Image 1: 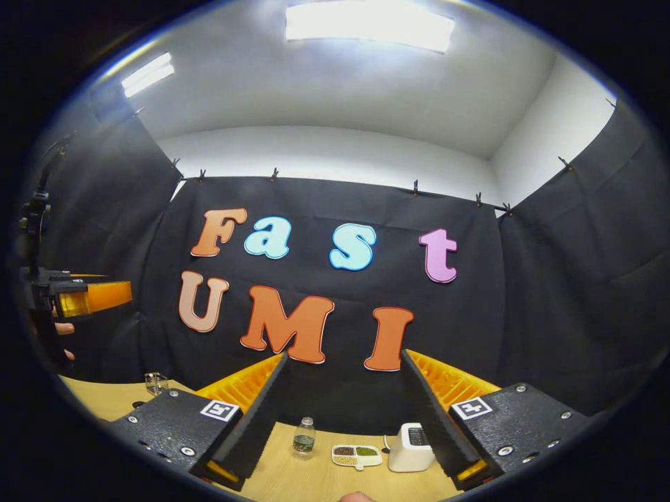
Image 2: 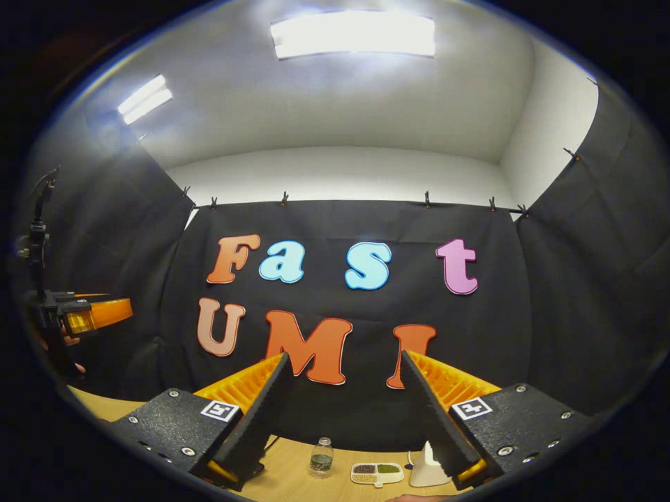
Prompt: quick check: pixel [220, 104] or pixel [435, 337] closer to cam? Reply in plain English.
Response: Pixel [220, 104] and pixel [435, 337] differ in depth, and the closer of them is pixel [435, 337].

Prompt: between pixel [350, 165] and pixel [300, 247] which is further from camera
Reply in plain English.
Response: Checking pixel [350, 165] against pixel [300, 247], the farther from the camera turns out to be pixel [350, 165].

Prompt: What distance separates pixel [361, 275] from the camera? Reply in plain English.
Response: From the viewpoint of this photo, pixel [361, 275] is 2.7 feet away.

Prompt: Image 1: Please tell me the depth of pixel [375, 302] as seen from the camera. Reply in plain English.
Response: Relative to the camera, pixel [375, 302] sits at a depth of 2.5 feet.

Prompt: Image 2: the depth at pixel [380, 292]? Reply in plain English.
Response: Measured from the camera, pixel [380, 292] is 2.6 feet away.

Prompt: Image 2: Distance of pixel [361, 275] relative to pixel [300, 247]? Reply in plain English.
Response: The distance separating pixel [300, 247] and pixel [361, 275] is roughly 1.0 feet.

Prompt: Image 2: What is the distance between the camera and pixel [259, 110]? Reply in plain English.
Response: The camera sees pixel [259, 110] at a depth of 5.7 feet.

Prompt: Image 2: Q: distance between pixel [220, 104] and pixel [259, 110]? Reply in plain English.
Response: Between pixel [220, 104] and pixel [259, 110], the distance is 1.5 feet.

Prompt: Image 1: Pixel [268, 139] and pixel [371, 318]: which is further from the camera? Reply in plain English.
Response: Checking pixel [268, 139] against pixel [371, 318], the farther from the camera turns out to be pixel [268, 139].

